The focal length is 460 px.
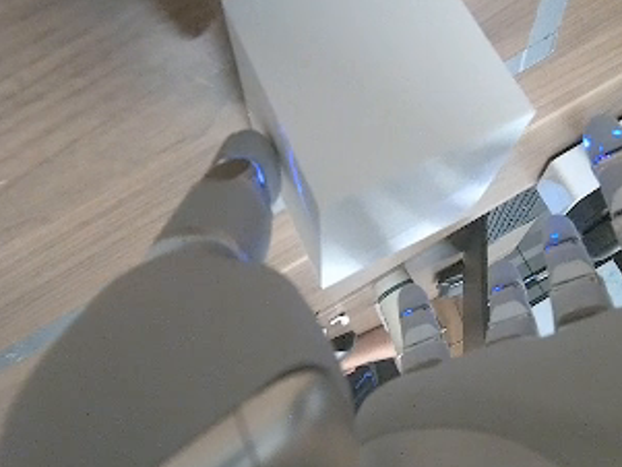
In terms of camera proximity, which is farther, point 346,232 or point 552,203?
point 552,203

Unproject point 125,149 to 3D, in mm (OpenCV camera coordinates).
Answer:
(-61, -26, 169)

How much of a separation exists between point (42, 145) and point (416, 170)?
114 mm

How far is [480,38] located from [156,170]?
125 millimetres

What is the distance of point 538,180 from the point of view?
461 mm

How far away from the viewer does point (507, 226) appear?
73.0 cm

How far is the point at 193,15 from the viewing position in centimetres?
13.4

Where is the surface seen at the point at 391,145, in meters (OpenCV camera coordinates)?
(0.021, -0.020, 0.113)

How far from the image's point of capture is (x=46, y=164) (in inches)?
6.37

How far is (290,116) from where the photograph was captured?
0.118 m

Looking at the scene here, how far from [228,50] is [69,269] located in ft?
0.406

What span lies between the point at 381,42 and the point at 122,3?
6.6cm

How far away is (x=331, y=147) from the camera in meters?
0.114

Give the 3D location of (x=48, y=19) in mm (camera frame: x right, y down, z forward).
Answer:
(-60, -47, 121)

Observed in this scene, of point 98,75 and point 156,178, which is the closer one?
point 98,75

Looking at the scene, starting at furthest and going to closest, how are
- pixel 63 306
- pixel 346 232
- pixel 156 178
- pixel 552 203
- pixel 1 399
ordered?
pixel 552 203, pixel 1 399, pixel 63 306, pixel 156 178, pixel 346 232

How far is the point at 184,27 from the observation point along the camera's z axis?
0.136 metres

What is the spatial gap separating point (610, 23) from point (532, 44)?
6.2 centimetres

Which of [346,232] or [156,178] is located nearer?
[346,232]

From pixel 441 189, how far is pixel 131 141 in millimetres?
105

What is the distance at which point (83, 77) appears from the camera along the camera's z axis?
0.139 meters

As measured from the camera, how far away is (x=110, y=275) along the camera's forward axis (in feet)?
0.788

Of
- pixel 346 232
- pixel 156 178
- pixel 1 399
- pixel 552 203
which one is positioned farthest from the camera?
pixel 552 203
